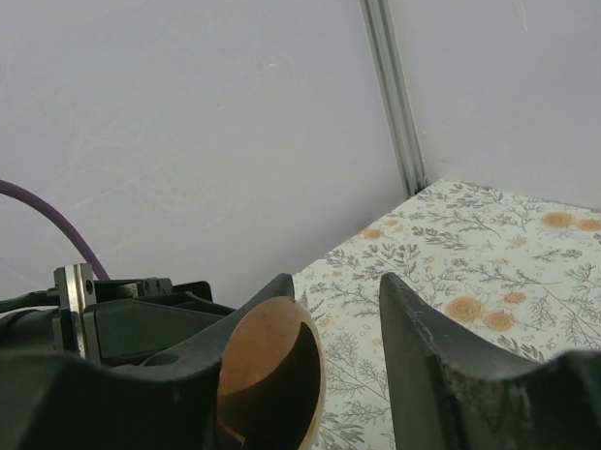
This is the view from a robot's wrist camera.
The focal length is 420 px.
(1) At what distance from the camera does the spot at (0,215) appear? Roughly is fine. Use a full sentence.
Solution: From the lens, the spot at (0,215) is about 47 cm away.
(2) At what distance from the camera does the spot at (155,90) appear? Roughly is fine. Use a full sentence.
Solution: From the lens, the spot at (155,90) is about 52 cm away.
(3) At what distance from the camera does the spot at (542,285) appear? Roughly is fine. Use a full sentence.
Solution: From the lens, the spot at (542,285) is about 44 cm away.
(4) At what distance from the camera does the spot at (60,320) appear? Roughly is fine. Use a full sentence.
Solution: From the lens, the spot at (60,320) is about 17 cm away.
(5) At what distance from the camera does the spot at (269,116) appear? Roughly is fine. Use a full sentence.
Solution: From the lens, the spot at (269,116) is about 60 cm away.
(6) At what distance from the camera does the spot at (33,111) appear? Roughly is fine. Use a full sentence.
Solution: From the lens, the spot at (33,111) is about 46 cm away.
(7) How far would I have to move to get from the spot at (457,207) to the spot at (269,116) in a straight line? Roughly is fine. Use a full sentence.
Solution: In the real scene, the spot at (457,207) and the spot at (269,116) are separated by 31 cm, point to point.
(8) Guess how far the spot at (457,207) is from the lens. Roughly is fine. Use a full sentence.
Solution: The estimated depth of the spot at (457,207) from the camera is 63 cm.
